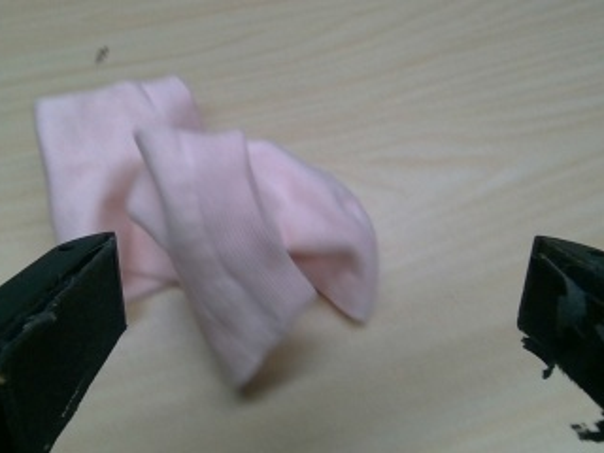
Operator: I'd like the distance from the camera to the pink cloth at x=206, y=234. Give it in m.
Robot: 0.129 m
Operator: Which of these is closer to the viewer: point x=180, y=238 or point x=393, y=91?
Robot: Point x=180, y=238
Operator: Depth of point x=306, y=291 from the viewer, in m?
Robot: 0.139 m
